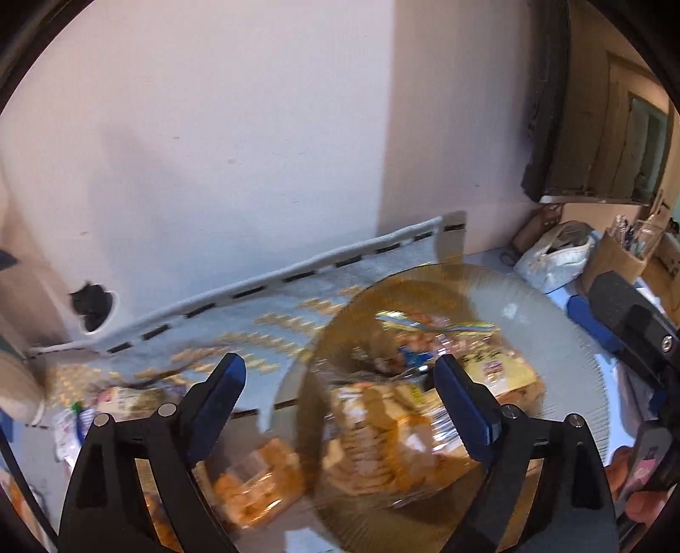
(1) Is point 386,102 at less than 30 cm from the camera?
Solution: Yes.
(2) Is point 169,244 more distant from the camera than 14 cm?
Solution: Yes.
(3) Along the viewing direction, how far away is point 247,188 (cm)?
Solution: About 18.9 cm from the camera.
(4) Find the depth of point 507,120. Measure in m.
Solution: I'd say 0.196 m.
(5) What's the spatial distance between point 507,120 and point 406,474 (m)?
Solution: approx 0.324 m
